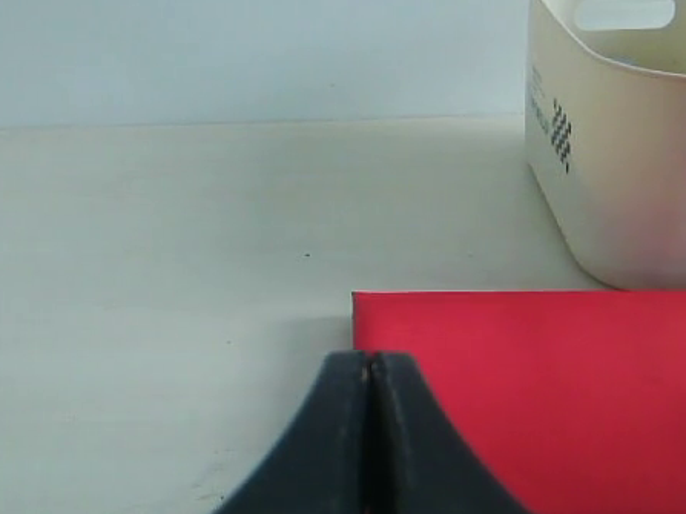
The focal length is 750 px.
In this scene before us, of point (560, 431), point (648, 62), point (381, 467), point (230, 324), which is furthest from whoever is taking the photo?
point (648, 62)

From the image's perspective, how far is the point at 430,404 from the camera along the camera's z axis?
0.327 feet

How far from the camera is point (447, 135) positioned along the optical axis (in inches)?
26.03

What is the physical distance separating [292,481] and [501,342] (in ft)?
1.094

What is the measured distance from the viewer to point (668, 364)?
1.259ft

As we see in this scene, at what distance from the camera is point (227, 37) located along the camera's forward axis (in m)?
0.660

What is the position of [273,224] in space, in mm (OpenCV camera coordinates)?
(-50, -23, 544)

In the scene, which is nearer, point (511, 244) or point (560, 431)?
point (560, 431)

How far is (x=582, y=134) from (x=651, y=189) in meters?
0.056

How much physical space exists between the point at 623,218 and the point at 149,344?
0.916 feet

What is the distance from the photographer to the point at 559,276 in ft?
1.555

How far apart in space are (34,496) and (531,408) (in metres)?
0.230

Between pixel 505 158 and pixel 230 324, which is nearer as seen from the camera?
pixel 230 324

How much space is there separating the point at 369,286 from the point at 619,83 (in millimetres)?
189

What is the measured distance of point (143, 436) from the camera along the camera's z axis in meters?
0.381

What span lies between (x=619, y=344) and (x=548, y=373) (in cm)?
4.7

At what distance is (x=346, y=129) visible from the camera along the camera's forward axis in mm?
680

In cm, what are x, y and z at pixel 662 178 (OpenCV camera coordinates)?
(17.1, -4.2, 39.9)

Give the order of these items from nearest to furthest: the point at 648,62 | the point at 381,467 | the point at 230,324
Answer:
the point at 381,467, the point at 230,324, the point at 648,62

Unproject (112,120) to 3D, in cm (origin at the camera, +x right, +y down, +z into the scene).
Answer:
(-21.4, -12.7, 70.5)

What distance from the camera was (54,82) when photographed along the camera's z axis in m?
0.683

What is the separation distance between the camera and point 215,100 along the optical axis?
0.694 metres

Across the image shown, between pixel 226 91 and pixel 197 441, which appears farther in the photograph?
pixel 226 91
